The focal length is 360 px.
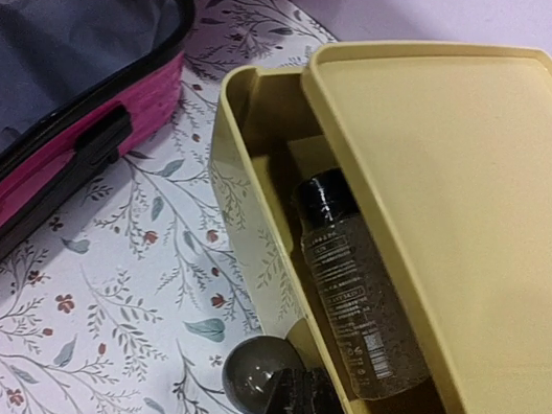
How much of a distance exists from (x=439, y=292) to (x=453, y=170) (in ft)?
0.149

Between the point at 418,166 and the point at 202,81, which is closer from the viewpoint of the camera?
the point at 418,166

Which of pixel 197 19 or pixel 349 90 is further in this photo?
pixel 197 19

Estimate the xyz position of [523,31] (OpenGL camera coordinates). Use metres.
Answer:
(0.236, 0.169, -0.255)

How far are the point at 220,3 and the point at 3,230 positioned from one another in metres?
0.368

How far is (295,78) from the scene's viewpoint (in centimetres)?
12.7

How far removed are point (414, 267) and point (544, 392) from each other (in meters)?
0.078

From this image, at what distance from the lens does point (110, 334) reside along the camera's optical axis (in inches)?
9.97

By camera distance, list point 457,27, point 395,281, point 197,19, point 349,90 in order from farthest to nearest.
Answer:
point 197,19
point 457,27
point 349,90
point 395,281

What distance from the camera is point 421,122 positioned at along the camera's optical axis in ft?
0.395

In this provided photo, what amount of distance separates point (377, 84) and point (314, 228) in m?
0.059

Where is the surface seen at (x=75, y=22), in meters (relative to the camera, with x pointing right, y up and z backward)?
(-0.233, 0.208, -0.326)

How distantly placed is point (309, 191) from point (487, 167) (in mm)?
72

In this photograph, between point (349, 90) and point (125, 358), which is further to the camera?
point (125, 358)

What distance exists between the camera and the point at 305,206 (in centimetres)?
13.2

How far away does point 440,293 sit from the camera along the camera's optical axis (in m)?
0.097

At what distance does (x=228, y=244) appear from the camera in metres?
0.304

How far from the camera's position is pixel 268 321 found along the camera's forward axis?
13.1 centimetres

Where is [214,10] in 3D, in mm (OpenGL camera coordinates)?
(-81, 247, -400)

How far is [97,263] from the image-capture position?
0.270 m

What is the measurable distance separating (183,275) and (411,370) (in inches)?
8.49

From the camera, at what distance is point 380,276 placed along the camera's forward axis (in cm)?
12.0

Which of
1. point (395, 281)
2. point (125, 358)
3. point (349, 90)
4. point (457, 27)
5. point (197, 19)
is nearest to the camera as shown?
point (395, 281)
